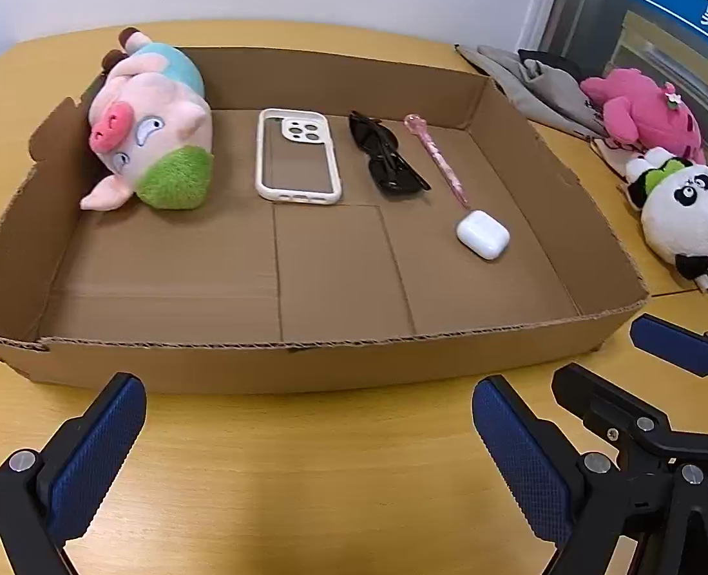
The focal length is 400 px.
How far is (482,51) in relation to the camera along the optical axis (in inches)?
32.75

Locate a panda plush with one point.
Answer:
[688,212]

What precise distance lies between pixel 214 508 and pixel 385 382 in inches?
5.17

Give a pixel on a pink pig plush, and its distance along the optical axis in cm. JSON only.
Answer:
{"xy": [151, 132], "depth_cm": 25.6}

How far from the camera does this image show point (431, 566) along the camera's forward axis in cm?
19.4

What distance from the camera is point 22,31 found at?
58.3cm

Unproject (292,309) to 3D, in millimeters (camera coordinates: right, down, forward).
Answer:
(-44, 16, 283)

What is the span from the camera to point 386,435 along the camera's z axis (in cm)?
24.4

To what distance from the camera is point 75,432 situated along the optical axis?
71 mm

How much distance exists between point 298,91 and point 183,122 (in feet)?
0.717

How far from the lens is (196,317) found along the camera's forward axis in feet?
0.852

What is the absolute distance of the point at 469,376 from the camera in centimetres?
28.5

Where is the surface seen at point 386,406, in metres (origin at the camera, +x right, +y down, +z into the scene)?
(0.023, 0.080, 0.257)

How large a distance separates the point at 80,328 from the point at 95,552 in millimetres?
155

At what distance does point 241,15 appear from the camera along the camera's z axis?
76.0 centimetres

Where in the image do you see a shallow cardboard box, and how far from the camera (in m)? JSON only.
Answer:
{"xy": [303, 364], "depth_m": 0.192}

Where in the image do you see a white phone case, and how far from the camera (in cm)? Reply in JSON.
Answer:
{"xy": [297, 154], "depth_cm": 39.9}

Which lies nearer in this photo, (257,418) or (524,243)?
(257,418)

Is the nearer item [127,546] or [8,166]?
[127,546]

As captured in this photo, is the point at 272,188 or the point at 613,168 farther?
the point at 613,168

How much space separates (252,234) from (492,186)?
0.961ft

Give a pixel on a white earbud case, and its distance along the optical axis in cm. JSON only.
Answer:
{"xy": [482, 234], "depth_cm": 35.2}

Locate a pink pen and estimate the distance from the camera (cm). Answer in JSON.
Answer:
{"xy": [438, 158], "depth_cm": 43.7}
